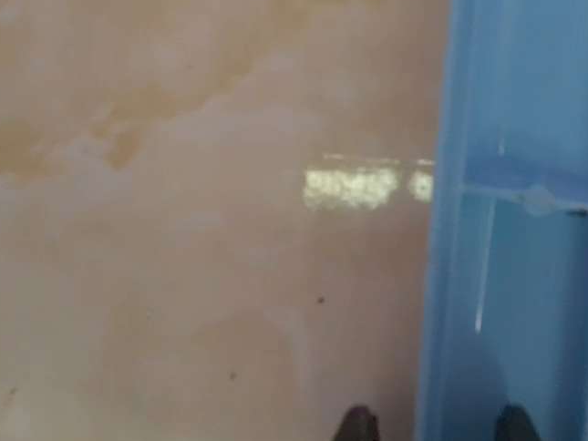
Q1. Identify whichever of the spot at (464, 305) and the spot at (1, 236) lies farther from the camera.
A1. The spot at (1, 236).

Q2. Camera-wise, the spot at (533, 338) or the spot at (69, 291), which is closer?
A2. The spot at (533, 338).

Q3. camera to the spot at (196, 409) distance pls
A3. 4.7 inches.

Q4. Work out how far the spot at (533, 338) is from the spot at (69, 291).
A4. 3.1 inches.

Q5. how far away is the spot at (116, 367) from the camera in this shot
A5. 4.8 inches.

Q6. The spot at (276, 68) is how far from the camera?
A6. 3.8 inches.

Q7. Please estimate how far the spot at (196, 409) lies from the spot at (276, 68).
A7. 2.3 inches.

